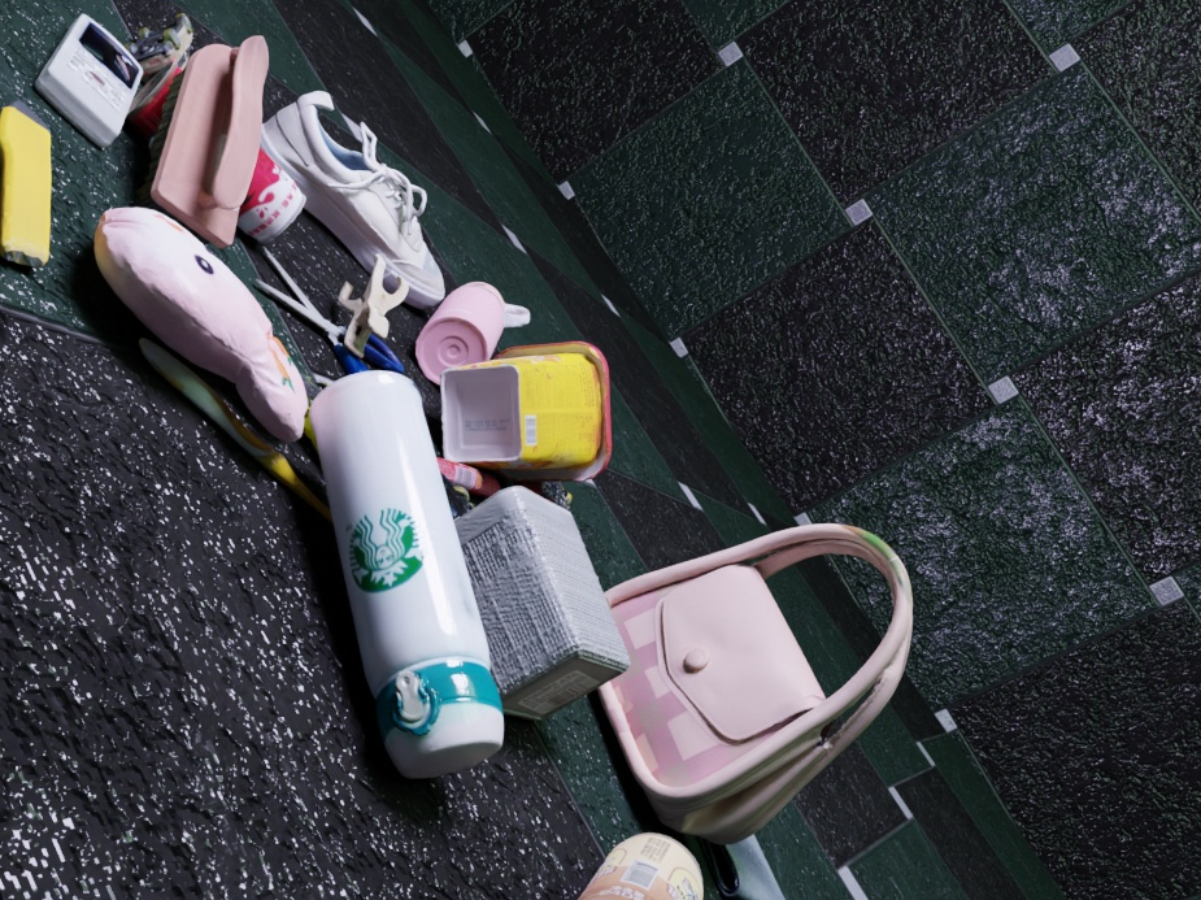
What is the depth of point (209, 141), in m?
0.751
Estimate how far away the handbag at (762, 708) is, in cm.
84.7
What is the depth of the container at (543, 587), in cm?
74.5
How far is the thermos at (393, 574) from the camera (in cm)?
63.3
